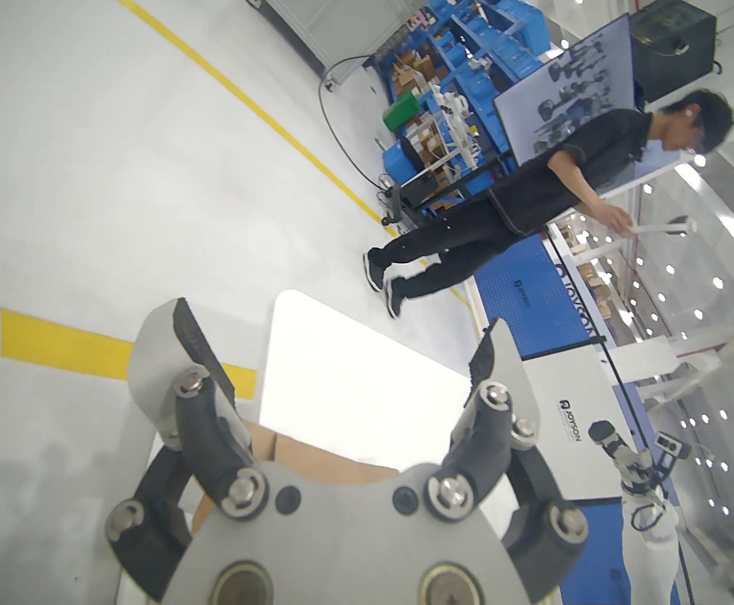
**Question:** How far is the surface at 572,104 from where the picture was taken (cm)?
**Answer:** approx. 155.9 cm

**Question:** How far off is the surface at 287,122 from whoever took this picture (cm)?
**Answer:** approx. 170.0 cm

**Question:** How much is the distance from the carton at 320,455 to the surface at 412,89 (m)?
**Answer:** approx. 5.335 m

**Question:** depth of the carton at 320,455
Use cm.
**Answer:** approx. 26.8 cm

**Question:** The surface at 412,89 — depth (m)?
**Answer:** approx. 4.131 m

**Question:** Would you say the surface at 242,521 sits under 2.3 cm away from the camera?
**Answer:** no

